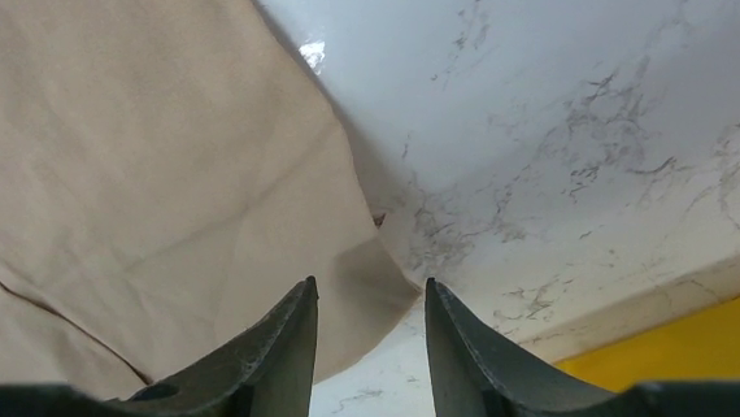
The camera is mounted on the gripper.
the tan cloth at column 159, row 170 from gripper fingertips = 3.3 in
